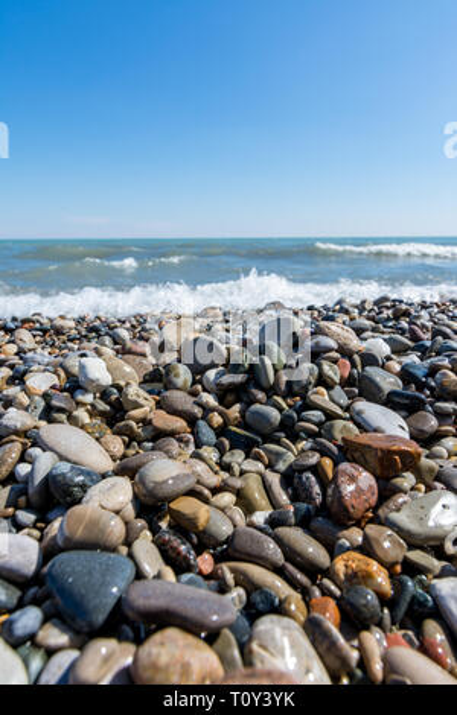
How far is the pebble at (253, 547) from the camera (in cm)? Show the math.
Endpoints: (228, 544), (285, 560)
Physical size ≈ 5.5 cm
Size in the image = √((285 - 228)² + (560 - 544)²) = 59 px
Focal length ≈ 340 px
Distance = focal length × physical size / size in the image = 340 × 5.5 / 59 = 31.7 cm
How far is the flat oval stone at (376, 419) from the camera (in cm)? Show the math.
Endpoints: (350, 411), (408, 429)
Physical size ≈ 8.3 cm
Size in the image = √((408 - 350)² + (429 - 411)²) = 61 px
Distance = focal length × physical size / size in the image = 340 × 8.3 / 61 = 46.3 cm
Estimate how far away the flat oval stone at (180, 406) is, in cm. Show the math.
Endpoints: (160, 396), (202, 414)
Physical size ≈ 6.8 cm
Size in the image = √((202 - 160)² + (414 - 396)²) = 46 px
Distance = focal length × physical size / size in the image = 340 × 6.8 / 46 = 50.3 cm
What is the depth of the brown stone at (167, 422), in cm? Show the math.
Endpoints: (149, 416), (188, 432)
Physical size ≈ 5.9 cm
Size in the image = √((188 - 149)² + (432 - 416)²) = 42 px
Distance = focal length × physical size / size in the image = 340 × 5.9 / 42 = 47.8 cm
